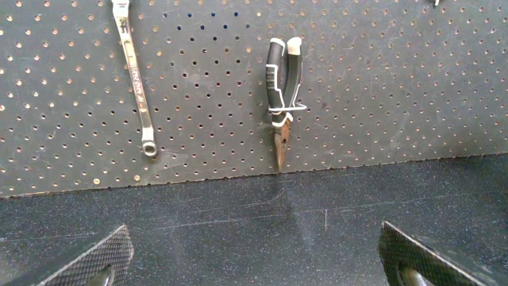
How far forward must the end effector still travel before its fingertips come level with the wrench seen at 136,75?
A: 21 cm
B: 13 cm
A
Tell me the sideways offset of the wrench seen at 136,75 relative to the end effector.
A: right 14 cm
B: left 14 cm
B
